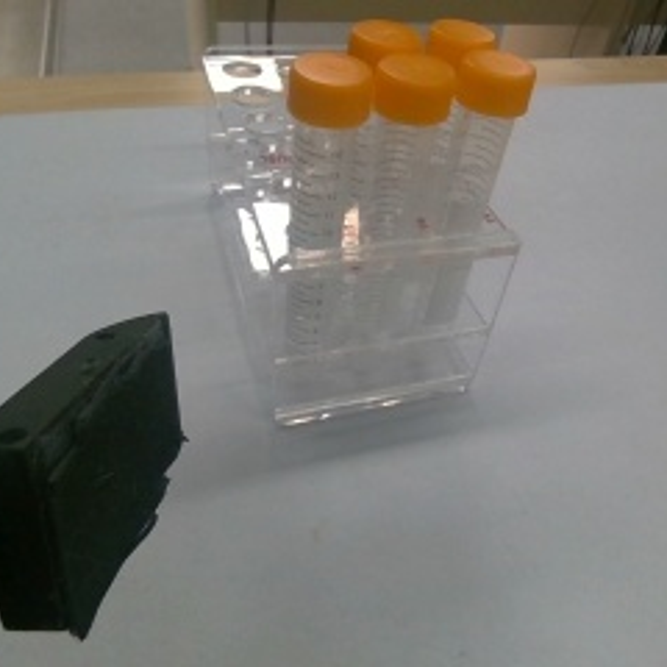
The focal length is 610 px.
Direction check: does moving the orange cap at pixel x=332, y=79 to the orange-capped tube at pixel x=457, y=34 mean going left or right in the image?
right
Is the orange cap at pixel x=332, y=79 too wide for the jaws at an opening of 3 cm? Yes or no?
no
